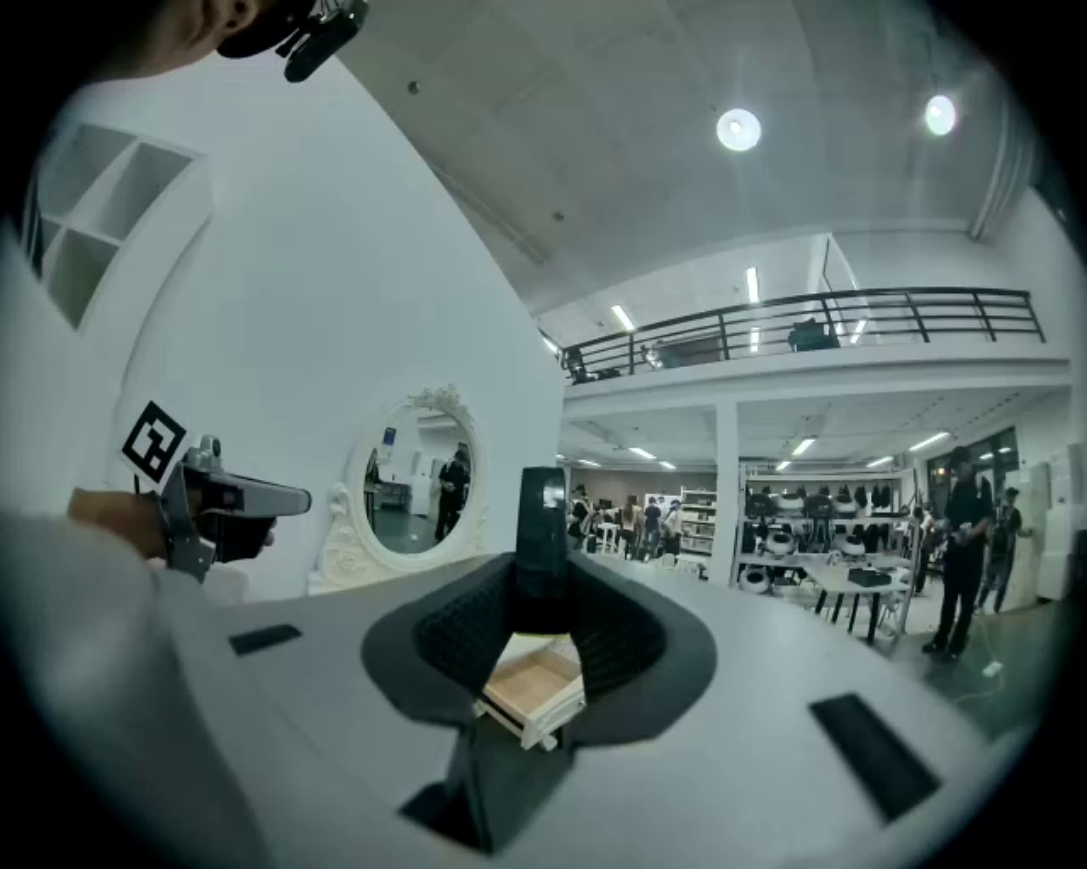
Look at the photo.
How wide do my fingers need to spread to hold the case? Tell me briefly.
The width of the case is 2.0 centimeters.
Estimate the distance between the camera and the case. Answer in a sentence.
Along the camera's viewing axis, the case is 10.6 centimeters out.
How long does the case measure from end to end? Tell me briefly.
The longest visible dimension of the case is 5.6 centimeters.
